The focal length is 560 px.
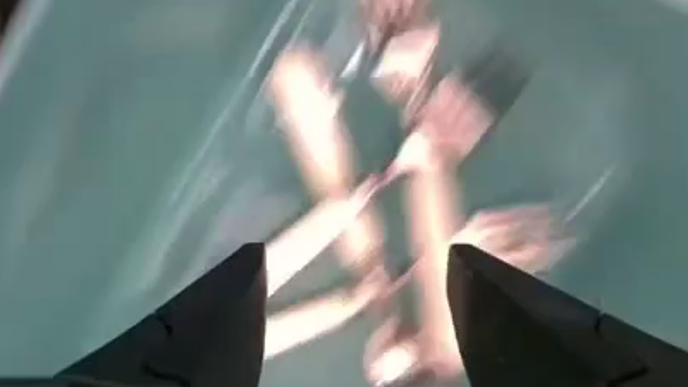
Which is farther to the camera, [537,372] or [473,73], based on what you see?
[473,73]

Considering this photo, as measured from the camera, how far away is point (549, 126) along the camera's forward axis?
0.766 ft

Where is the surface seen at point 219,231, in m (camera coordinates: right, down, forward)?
(-0.058, 0.017, 0.255)

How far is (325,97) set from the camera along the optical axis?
240 mm

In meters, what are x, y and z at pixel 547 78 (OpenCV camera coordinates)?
(0.083, -0.047, 0.232)

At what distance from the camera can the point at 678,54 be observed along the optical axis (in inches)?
9.13

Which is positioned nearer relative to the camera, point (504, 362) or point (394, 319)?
point (504, 362)

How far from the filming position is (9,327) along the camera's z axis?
0.259 meters

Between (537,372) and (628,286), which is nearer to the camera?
(537,372)

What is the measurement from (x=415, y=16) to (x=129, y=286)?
0.179m

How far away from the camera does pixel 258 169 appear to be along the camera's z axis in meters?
0.249

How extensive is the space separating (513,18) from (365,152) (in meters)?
0.083

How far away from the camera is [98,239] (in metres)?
0.262

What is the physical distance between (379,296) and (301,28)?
0.404 ft

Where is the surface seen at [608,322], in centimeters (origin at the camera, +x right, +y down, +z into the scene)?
(3.4, 1.7, 7.6)

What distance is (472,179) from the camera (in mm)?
239

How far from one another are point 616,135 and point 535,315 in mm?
179

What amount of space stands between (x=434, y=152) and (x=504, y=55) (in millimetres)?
49

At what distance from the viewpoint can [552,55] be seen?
0.762 ft

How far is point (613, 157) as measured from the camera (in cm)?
23.2

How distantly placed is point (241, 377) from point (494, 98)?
0.599ft
